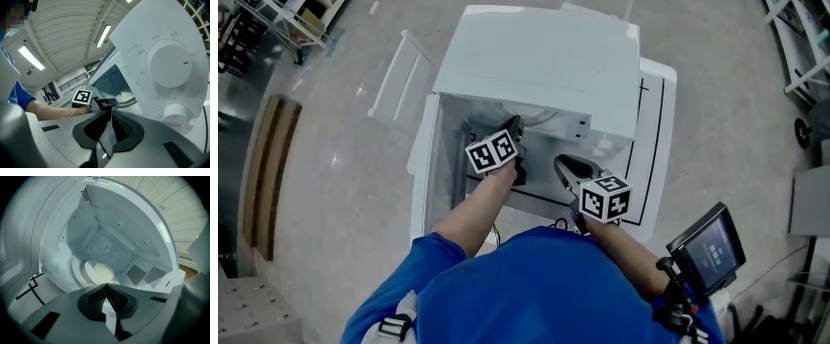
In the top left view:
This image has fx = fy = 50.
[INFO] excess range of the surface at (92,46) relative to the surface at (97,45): 1.4 feet
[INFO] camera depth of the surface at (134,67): 0.2 feet
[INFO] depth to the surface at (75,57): 8.7 feet
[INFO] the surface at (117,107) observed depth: 0.9 feet
